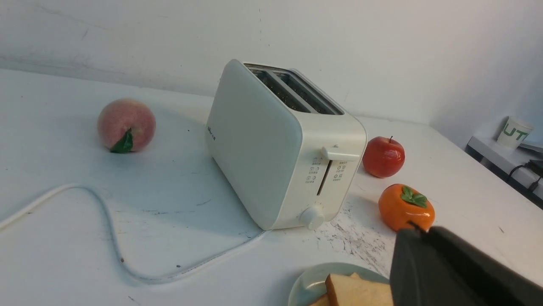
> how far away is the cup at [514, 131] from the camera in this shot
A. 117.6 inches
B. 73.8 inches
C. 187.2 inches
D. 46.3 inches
D.
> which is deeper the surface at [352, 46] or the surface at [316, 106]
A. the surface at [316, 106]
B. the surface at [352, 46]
B.
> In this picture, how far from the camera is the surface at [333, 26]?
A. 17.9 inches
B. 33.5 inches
B.
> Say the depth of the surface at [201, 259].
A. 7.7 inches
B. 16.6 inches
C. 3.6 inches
B.
